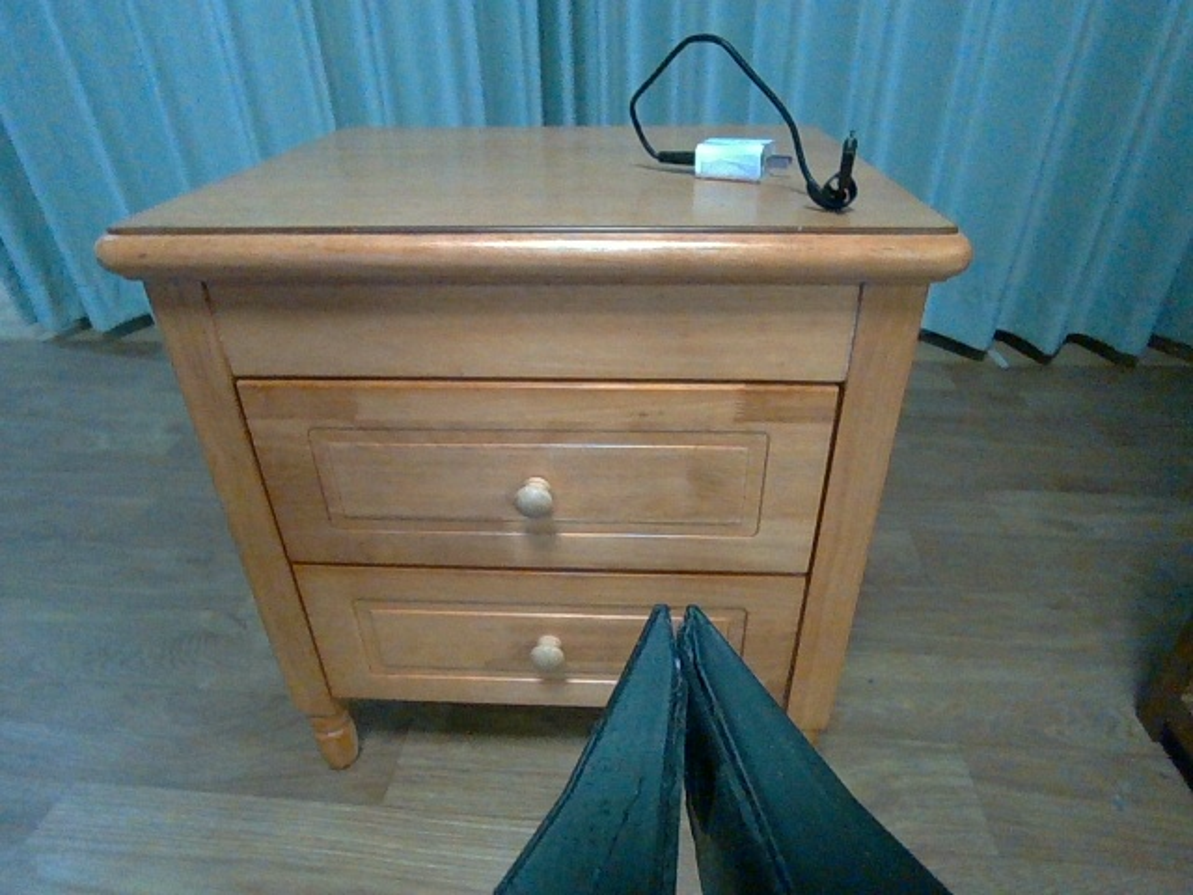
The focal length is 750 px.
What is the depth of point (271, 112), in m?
1.27
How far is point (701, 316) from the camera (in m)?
0.43
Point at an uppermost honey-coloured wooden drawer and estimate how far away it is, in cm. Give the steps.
Pixel: (690, 334)
Edge pixels: (220, 331), (850, 333)
Apparent span = sqrt((850 - 220)**2 + (333 - 331)**2) = 630 px
True span ~ 37.4 cm
Depth = focal length * true span / apparent span = 750 * 37.4 / 630 = 44.5 cm
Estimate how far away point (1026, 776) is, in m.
0.66
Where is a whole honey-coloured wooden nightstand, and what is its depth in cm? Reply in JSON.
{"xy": [528, 386], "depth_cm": 45.4}
